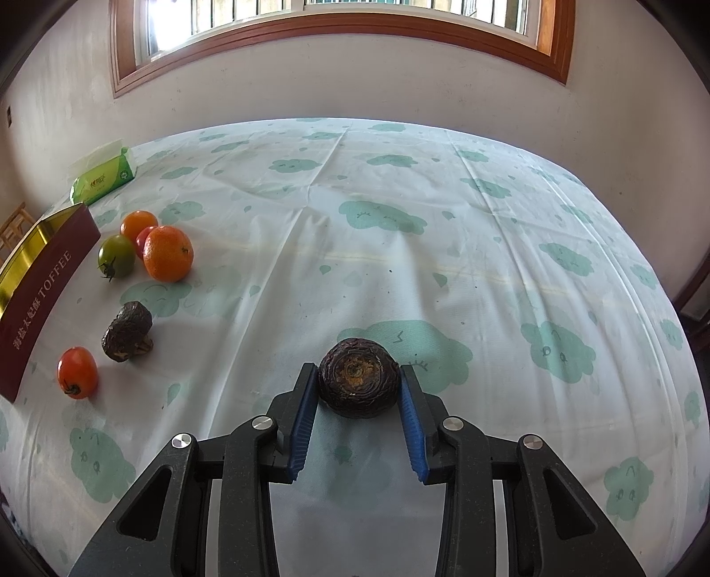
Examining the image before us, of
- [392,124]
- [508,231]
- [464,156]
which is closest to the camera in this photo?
[508,231]

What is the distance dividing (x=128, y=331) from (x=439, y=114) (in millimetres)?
780

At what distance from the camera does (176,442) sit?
6.1 cm

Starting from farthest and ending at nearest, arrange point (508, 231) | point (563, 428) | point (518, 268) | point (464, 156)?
1. point (464, 156)
2. point (508, 231)
3. point (518, 268)
4. point (563, 428)

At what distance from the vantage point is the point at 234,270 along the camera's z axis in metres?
0.173

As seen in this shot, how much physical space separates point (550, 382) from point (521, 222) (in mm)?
176

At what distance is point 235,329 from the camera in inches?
5.63

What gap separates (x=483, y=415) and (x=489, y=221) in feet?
0.599

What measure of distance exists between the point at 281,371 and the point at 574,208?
0.419 metres

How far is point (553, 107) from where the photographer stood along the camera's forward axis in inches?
18.53

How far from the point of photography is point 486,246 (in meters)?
0.200

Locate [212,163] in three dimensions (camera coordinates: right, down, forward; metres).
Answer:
(-0.203, -0.195, 0.312)

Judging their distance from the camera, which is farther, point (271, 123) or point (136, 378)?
point (271, 123)

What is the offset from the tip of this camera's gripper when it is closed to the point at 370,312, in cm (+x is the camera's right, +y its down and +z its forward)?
(0.7, -3.0, 2.5)

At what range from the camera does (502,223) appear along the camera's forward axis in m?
0.225

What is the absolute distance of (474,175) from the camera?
0.298 m

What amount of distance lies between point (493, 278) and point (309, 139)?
33.7cm

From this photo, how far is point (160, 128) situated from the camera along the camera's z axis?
639mm

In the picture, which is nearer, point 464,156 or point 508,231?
point 508,231

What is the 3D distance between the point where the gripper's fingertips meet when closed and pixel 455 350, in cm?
5.5

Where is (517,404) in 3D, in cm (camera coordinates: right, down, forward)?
(8.5, 5.4, 11.8)

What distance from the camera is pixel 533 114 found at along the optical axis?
1.668ft

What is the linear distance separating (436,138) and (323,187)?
28.0cm

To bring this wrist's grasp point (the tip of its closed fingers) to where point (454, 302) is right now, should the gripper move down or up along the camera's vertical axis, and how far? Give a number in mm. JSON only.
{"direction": "up", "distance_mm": 35}

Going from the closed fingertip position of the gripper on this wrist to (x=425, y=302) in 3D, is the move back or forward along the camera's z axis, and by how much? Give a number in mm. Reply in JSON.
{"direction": "forward", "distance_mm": 31}

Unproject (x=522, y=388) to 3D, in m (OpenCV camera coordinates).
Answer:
(0.091, 0.048, 0.124)

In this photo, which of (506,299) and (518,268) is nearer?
(506,299)
